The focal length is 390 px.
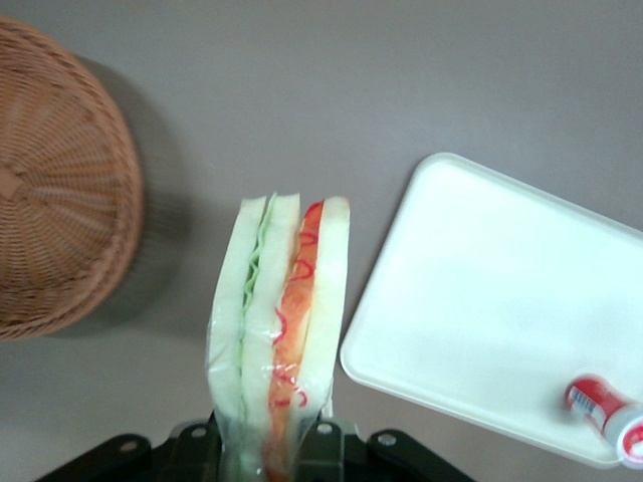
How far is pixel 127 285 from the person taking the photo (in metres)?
0.42

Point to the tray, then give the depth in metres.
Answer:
(501, 322), 0.437 metres

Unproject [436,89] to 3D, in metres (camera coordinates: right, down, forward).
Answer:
(0.114, -0.159, 0.394)

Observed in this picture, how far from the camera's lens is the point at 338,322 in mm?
127

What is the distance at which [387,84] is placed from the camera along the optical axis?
391mm

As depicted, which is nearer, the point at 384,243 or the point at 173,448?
the point at 173,448

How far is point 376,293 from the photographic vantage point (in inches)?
16.76

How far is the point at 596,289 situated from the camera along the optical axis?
0.43 m

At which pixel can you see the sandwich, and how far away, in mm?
(280, 332), 122 mm

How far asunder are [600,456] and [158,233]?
0.58 m

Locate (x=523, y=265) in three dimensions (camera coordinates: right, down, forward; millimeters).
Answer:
(219, 21, 426)

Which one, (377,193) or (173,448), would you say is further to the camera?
(377,193)

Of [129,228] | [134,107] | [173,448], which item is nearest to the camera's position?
[173,448]

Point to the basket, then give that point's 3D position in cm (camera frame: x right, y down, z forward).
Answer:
(55,191), at (-26.4, -5.4, 38.1)

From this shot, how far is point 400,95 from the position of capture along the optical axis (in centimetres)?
39.4

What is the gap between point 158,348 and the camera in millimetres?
431

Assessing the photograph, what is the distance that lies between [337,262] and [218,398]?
0.06 metres

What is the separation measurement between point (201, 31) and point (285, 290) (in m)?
0.35

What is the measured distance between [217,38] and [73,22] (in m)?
0.14

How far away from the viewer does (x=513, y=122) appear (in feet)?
1.32
